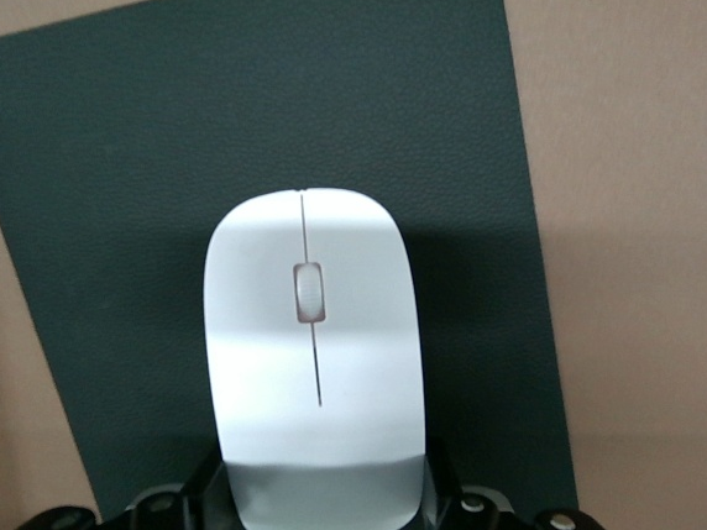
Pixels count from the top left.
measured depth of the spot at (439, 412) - 6.1 in.
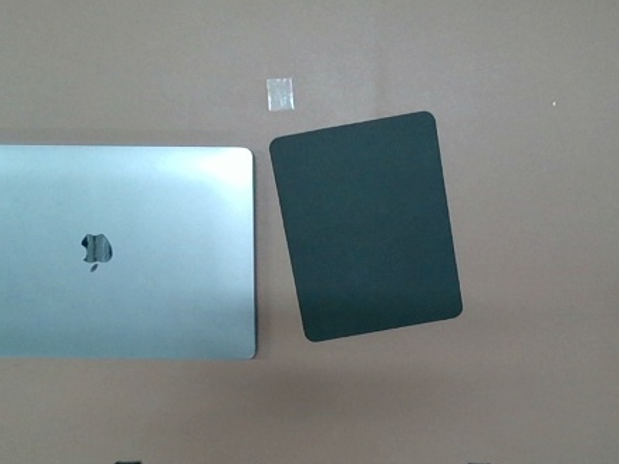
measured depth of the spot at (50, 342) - 22.1 in.
